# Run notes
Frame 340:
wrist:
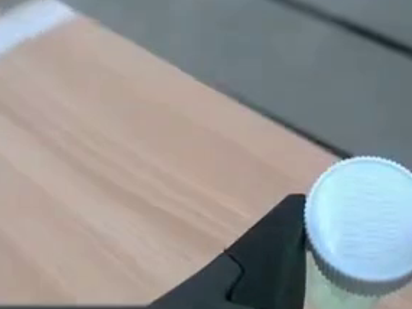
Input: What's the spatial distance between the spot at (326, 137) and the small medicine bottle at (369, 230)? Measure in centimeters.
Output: 156.0 centimeters
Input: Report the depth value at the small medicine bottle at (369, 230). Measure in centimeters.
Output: 8.3 centimeters
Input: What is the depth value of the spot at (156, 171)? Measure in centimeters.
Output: 29.3 centimeters
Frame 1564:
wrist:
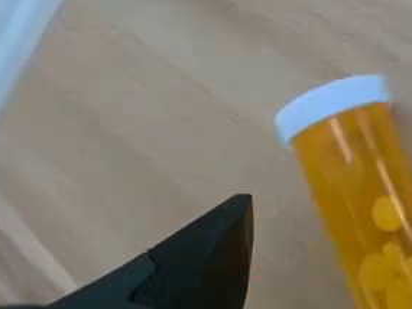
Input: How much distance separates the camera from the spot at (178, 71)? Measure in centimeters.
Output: 14.1 centimeters
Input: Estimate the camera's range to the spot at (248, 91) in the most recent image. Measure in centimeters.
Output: 12.8 centimeters
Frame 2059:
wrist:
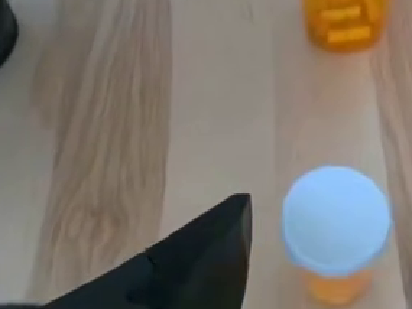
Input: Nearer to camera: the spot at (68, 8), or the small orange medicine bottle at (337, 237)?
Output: The small orange medicine bottle at (337, 237)
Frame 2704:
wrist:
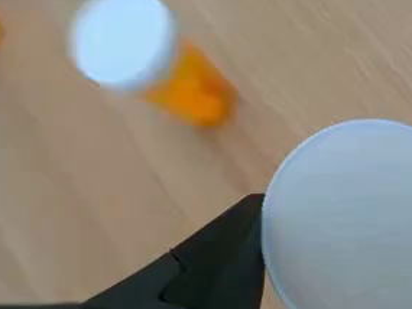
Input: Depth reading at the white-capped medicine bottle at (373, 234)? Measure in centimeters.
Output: 8.7 centimeters
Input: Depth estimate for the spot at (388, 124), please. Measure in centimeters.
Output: 9.0 centimeters
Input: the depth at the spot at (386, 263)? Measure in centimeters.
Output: 8.5 centimeters
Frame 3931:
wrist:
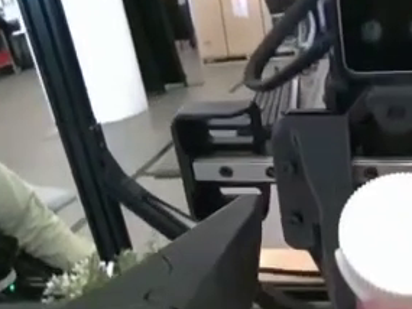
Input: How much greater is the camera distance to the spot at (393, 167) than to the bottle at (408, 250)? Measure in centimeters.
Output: 9.3 centimeters
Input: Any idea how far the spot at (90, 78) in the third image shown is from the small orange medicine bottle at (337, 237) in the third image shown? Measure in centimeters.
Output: 15.7 centimeters
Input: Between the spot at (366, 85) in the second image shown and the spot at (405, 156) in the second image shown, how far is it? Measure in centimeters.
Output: 1.8 centimeters
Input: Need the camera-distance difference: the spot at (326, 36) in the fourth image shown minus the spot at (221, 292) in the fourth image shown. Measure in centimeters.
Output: 9.2 centimeters
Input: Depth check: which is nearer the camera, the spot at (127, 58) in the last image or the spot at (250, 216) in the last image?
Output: The spot at (250, 216) in the last image
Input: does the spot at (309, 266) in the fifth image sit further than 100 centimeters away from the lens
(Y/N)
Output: N
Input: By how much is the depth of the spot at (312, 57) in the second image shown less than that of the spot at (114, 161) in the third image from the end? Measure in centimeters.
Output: 8.8 centimeters
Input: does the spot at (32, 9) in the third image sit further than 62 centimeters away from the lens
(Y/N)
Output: N
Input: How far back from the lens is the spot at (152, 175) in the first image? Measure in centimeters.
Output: 29.0 centimeters
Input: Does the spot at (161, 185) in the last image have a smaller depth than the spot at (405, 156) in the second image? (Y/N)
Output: N
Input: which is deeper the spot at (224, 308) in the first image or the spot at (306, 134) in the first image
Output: The spot at (306, 134) in the first image
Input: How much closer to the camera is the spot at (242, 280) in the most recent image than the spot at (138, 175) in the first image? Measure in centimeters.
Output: 20.3 centimeters
